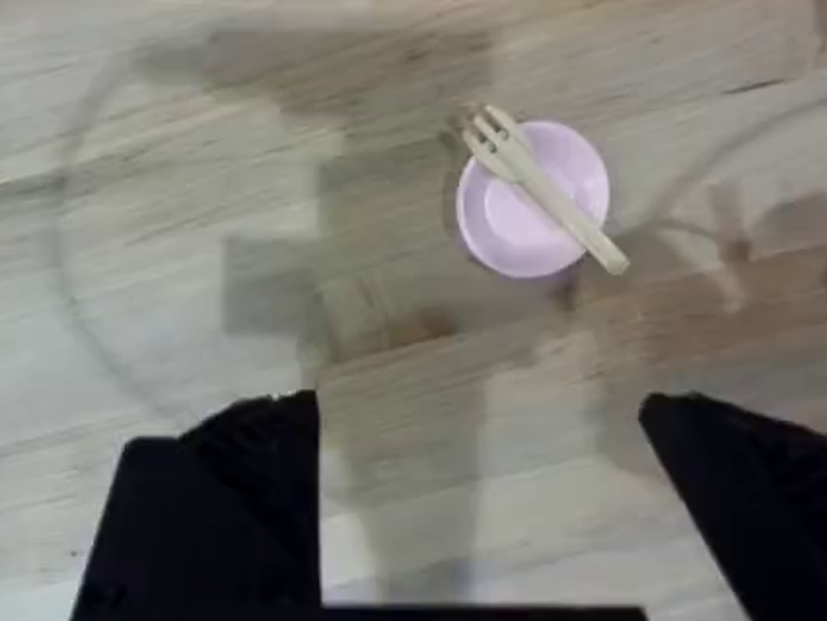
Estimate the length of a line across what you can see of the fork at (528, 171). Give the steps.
Physical size ≈ 11.6 cm
Opposite edges: (467, 110), (625, 269)
Size in pixels = sqrt((625 - 467)^2 + (269 - 110)^2) = 224 px
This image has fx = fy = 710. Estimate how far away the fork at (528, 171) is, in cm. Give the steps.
Depth = focal length * physical size / size in pixels = 710 * 11.6 / 224 = 36.8 cm
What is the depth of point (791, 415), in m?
0.414
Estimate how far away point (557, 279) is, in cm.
39.0
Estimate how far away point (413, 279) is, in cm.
38.7
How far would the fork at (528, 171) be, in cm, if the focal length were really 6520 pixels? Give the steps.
Depth = focal length * physical size / size in pixels = 6520 * 11.6 / 224 = 337.6 cm
